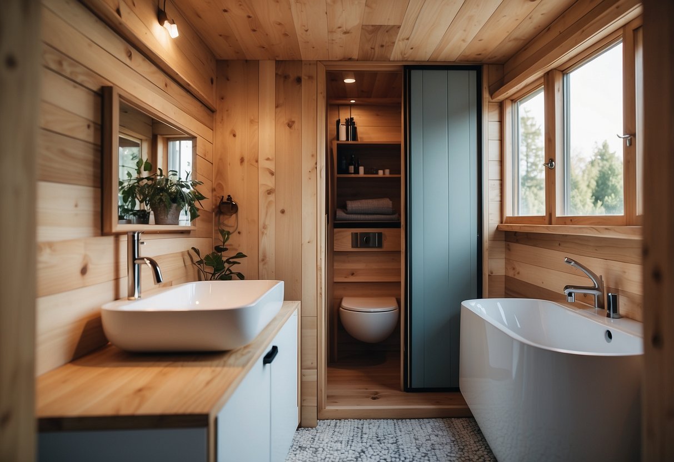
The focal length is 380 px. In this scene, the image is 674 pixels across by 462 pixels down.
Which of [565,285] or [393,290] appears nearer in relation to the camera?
[565,285]

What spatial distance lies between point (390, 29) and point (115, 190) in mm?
1610

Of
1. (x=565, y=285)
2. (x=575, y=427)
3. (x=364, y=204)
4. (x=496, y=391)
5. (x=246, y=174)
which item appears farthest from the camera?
(x=364, y=204)

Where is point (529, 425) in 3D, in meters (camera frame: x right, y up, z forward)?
(0.70, -0.71, 1.37)

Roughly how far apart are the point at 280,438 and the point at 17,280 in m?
1.43

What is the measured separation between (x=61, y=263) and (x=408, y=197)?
6.20ft

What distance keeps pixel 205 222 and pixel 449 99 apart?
1.76 m

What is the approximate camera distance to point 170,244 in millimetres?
1812

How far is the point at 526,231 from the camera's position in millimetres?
2133

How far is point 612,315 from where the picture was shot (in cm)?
162

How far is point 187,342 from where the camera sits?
45.0 inches

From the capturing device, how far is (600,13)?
1592mm

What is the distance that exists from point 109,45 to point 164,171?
0.52m

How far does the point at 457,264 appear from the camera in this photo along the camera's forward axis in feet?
8.14

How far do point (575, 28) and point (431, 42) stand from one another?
0.73 m

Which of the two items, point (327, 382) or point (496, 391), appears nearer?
point (496, 391)

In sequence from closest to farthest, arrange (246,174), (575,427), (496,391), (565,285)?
(575,427)
(496,391)
(565,285)
(246,174)

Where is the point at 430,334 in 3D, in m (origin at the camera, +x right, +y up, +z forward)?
(0.62, -0.69, 2.49)

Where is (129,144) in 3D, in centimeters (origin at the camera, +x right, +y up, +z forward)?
(-78, 33, 141)

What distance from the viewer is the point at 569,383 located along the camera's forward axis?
125 cm

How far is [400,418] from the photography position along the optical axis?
2.33m

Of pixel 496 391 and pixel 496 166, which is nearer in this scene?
pixel 496 391

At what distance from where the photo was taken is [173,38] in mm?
1726
